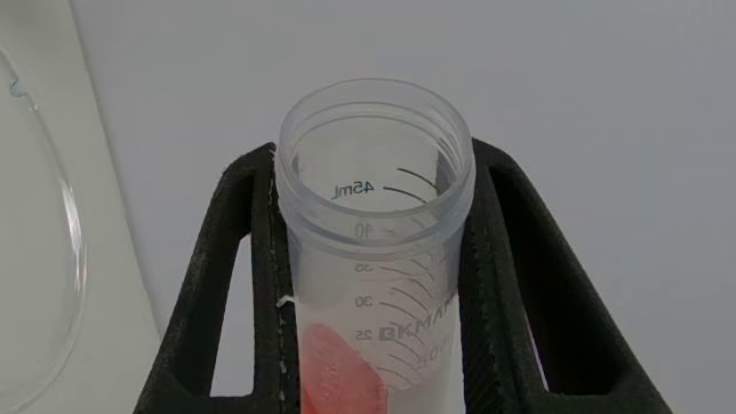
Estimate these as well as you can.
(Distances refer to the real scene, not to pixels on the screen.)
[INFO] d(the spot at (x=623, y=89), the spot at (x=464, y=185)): 25.8 cm
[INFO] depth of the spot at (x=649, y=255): 34.3 cm
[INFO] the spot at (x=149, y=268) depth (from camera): 39.2 cm
